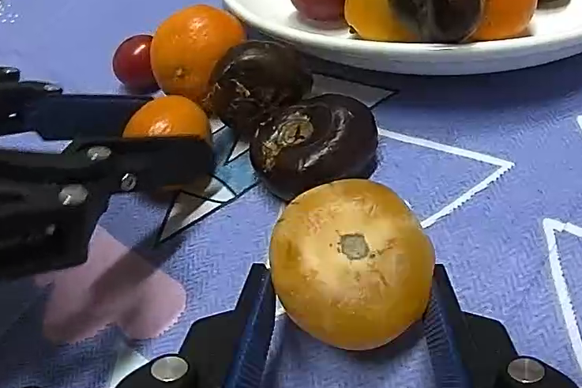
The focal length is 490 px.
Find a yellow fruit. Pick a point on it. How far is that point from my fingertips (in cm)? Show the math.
Where the fingertips would meet: at (354, 289), depth ≈ 12.9 cm
Yellow fruit: at (352, 263), depth ≈ 10.9 cm
Ahead = object depth - fingertip depth = 10.9 - 12.9 = -2.0 cm
Right of the fingertips ≈ -0.1 cm
Down from the fingertips ≈ -1.2 cm
Straight-line distance = √(ahead² + right² + down²) = √((-2.0)² + (-0.1)² + (-1.2)²) = 2.3 cm
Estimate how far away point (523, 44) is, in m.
0.156
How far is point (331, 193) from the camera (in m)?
0.121
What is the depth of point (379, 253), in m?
0.110
